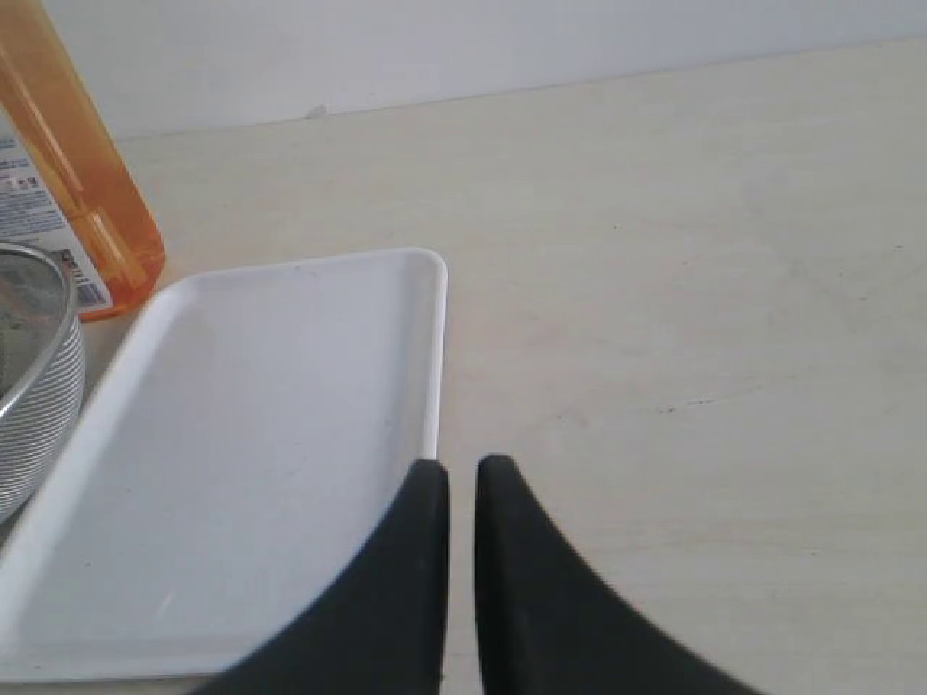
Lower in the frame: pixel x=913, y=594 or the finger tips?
In the frame, pixel x=913, y=594 appears lower than the finger tips.

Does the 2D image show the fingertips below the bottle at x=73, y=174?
Yes.

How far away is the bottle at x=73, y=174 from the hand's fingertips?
The gap is 39.4 cm.

